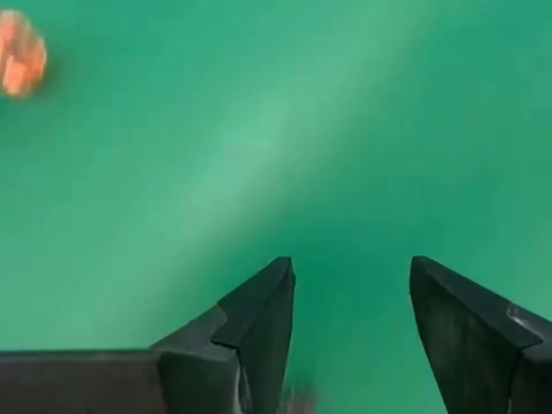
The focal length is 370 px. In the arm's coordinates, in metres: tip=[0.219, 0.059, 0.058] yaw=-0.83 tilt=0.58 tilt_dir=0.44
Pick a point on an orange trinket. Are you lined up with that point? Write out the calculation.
Orange trinket: at (6, 51)
Going straight down, the gripper lands at: (322, 279)
Offset right in the picture ≈ -0.123 m
Offset up in the picture ≈ 0.084 m
Picture right, in the arm's axes = (cos(yaw), sin(yaw)) = (cos(-0.83), sin(-0.83)) = (0.675, -0.738)
Picture up, in the arm's axes = (-sin(yaw), cos(yaw)) = (0.738, 0.675)
Move = offset right * picture right + offset up * picture up = -0.123 * (0.675, -0.738) + 0.084 * (0.738, 0.675) = (-0.021, 0.147) m
Target = tip + move = (0.219, 0.059) + (-0.021, 0.147) = (0.198, 0.206) m
Length of the move = sqrt((-0.021)^2 + 0.147^2) = 0.148 m
Lined up (within 0.02 m)? 0.148 >= 0.02, so no
